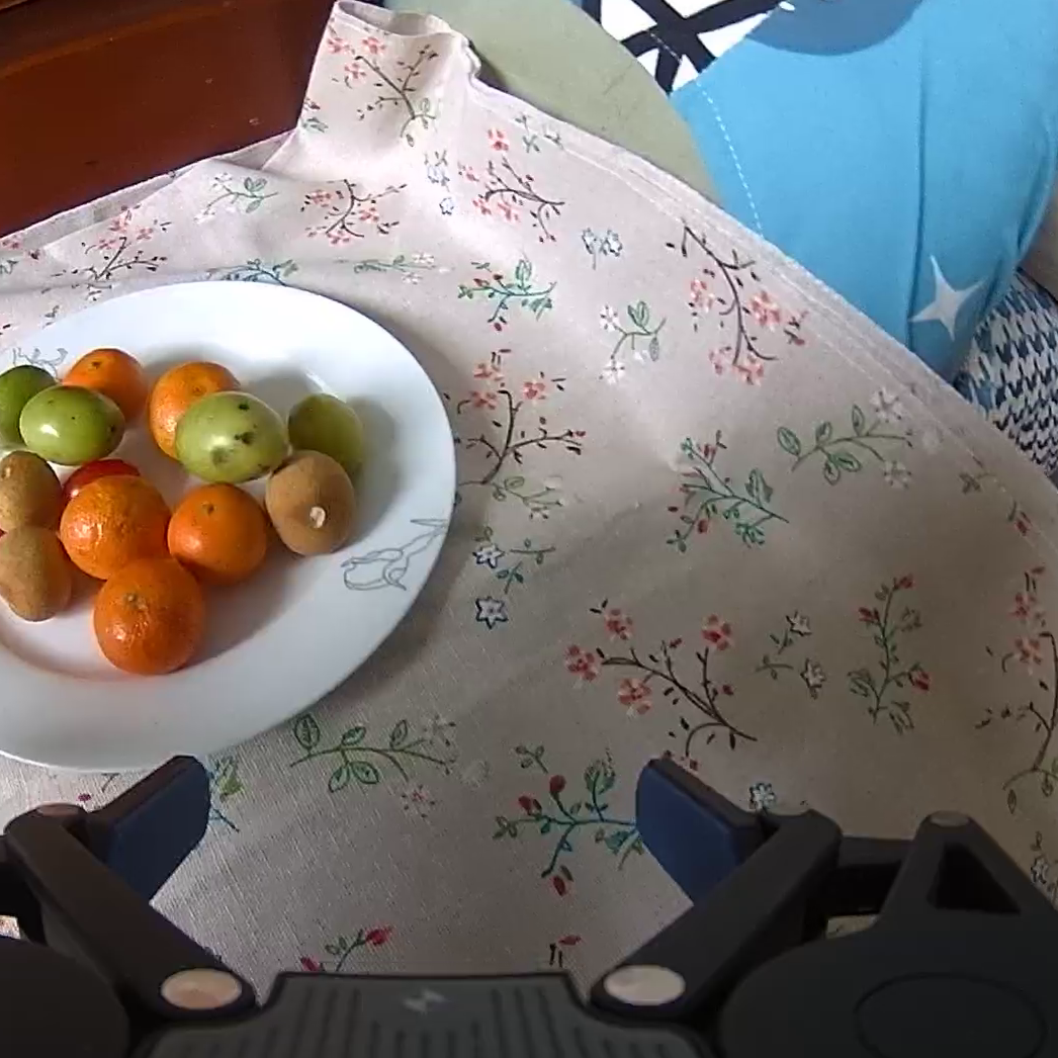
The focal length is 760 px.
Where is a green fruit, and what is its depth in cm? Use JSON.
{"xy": [232, 438], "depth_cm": 20.2}
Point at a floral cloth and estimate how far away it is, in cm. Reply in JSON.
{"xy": [737, 543], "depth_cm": 24.1}
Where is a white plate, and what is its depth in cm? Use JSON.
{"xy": [35, 694], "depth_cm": 19.8}
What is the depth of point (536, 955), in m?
0.173
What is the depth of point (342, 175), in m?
0.349
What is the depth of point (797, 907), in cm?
7.0
